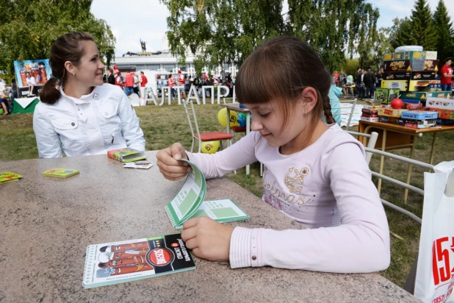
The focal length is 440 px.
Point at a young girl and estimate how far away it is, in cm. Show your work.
Pixel: (292, 173)
Edge pixels: (258, 48), (320, 271)
Apparent size = sqrt((320 - 258)^2 + (271 - 48)^2) = 231 px
Real size ≈ 57.1 cm
Distance = focal length * real size / apparent size = 440 * 57.1 / 231 = 108.8 cm
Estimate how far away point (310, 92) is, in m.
1.081
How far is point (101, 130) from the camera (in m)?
1.640
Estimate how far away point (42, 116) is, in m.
1.597
